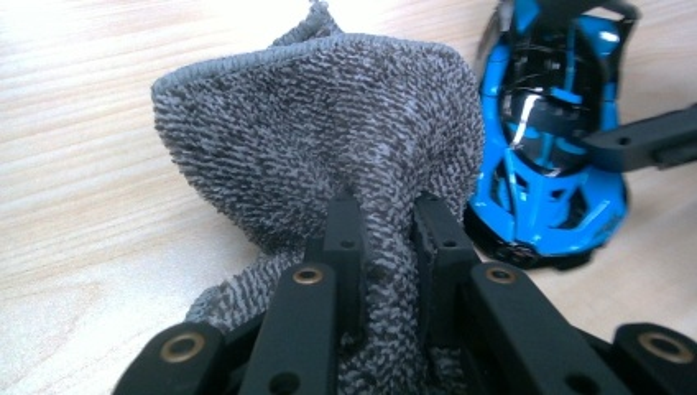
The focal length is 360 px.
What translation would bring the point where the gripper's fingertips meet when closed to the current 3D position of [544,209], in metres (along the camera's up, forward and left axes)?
(0.003, 0.021, -0.065)

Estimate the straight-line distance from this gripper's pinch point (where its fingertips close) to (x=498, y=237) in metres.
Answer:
0.05

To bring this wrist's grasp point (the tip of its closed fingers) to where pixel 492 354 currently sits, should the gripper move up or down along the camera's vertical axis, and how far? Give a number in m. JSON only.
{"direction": "down", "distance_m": 0.021}

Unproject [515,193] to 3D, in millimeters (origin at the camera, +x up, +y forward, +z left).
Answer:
(2, 136, -64)

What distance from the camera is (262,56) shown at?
0.277 feet

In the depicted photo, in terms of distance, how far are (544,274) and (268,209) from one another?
0.12 metres

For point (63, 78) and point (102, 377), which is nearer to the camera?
point (102, 377)

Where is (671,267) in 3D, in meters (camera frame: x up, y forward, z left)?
(-0.030, 0.152, -0.138)

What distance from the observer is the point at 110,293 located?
12.5 cm

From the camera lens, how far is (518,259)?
0.438 ft

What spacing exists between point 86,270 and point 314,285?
109mm

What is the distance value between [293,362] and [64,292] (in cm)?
11.8

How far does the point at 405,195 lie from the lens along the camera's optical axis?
0.09 metres

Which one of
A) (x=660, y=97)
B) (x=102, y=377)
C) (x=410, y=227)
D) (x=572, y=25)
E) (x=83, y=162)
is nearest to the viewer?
(x=410, y=227)

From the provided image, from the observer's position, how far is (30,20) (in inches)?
7.08

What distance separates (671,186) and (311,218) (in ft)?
0.60

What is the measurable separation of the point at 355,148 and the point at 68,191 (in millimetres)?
126

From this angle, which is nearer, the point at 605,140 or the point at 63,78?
the point at 605,140

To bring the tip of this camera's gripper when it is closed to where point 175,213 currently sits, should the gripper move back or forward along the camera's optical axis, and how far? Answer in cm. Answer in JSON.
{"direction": "forward", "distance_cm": 2.8}

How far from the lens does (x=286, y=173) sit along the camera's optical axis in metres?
0.09

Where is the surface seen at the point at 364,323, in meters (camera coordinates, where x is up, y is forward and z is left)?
(-0.027, 0.075, -0.003)

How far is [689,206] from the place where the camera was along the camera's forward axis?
0.17m

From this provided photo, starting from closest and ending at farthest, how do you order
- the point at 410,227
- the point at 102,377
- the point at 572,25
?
the point at 410,227, the point at 102,377, the point at 572,25

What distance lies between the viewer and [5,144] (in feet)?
0.48

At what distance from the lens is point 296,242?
0.10 meters

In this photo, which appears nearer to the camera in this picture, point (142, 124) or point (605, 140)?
point (605, 140)

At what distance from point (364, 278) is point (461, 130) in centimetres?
5.2
